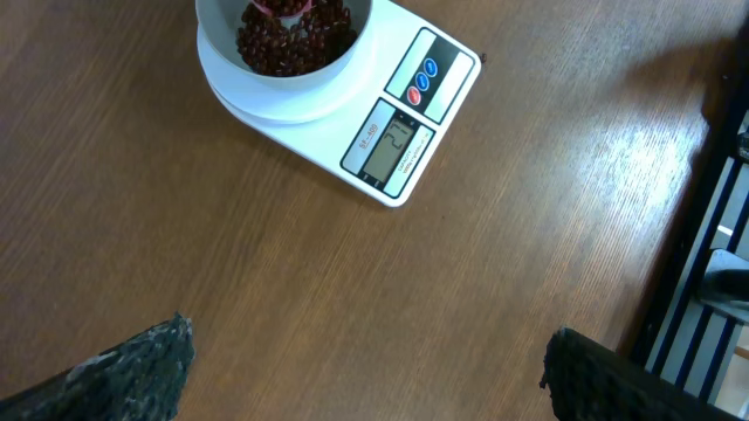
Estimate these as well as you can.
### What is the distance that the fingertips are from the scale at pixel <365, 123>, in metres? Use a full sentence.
Right now, the scale at pixel <365, 123> is 0.24 m from the gripper tips.

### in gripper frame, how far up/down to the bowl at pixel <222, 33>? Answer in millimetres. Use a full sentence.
For the arm to point straight at the bowl at pixel <222, 33>, its up/down shift in the gripper's own frame is 68 mm up.

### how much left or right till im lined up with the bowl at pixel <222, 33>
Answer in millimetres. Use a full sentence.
The lateral shift required before the jaws line up with the bowl at pixel <222, 33> is 111 mm to the left.

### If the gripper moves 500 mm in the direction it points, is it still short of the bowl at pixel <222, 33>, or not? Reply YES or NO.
NO.

